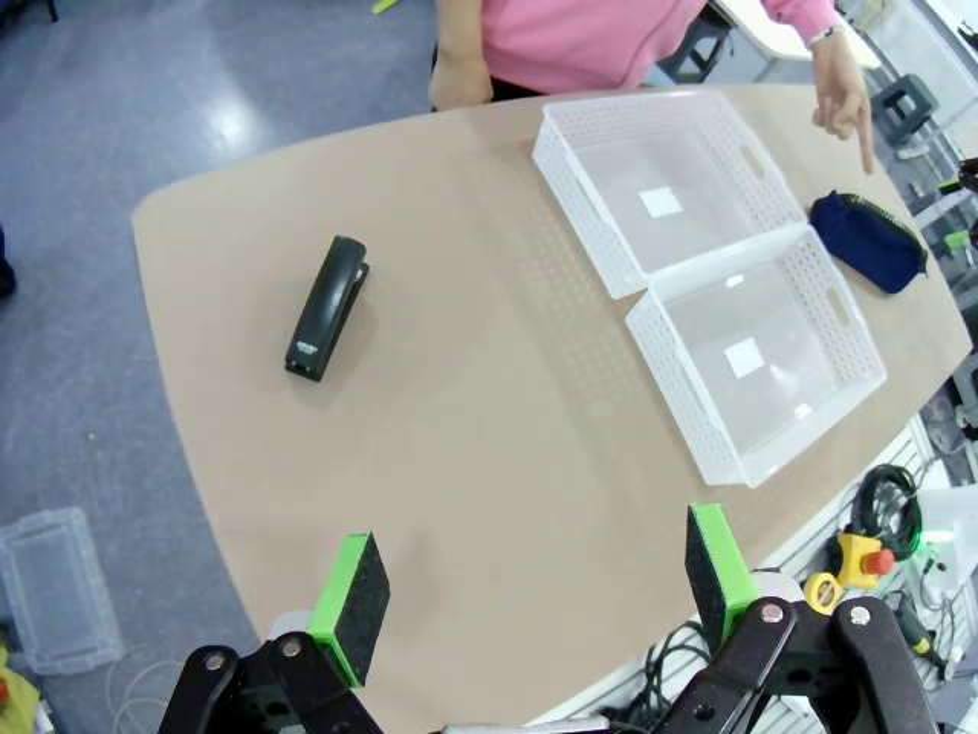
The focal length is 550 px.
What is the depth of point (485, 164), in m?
0.575
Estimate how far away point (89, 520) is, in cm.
109.0
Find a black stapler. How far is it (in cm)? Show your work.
Pixel: (344, 271)
Edge pixels: (298, 373), (356, 242)
Span in pixels = √((356 - 298)² + (373 - 242)²) = 143 px
Real span ≈ 11.9 cm
Distance from the camera = focal length · real span / span in pixels = 550 · 11.9 / 143 = 45.8 cm
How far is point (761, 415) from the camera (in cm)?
57.3
